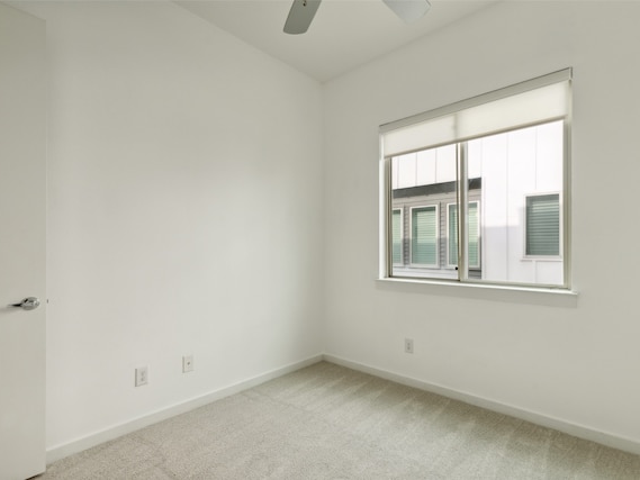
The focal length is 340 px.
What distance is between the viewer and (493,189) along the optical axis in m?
2.57

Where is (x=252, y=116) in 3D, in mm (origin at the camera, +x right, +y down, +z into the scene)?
(-564, -1043, 2882)

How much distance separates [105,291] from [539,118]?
116 inches

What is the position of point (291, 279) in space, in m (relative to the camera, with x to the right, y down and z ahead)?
(-0.26, 0.37, 3.20)

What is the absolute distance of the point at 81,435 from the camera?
1990mm

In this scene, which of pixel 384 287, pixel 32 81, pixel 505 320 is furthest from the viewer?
pixel 384 287

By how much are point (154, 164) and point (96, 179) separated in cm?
36

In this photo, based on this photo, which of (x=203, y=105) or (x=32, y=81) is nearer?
(x=32, y=81)

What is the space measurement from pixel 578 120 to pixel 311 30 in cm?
199

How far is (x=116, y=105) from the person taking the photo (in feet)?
7.00

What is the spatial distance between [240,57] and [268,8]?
51 cm

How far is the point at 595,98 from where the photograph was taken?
6.34 ft

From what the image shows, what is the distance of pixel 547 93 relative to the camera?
214cm

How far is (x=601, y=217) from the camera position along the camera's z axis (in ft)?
6.26

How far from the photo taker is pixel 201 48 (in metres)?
2.54

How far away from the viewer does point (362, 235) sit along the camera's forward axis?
3.17m

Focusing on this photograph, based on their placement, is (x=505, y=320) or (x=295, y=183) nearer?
(x=505, y=320)

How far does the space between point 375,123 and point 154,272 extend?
2184 millimetres

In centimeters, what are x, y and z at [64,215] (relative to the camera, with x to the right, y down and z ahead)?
(-141, -14, 194)

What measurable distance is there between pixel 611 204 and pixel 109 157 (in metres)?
2.97

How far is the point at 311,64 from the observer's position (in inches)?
124

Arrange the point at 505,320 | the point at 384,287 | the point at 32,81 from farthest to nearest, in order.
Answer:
the point at 384,287, the point at 505,320, the point at 32,81
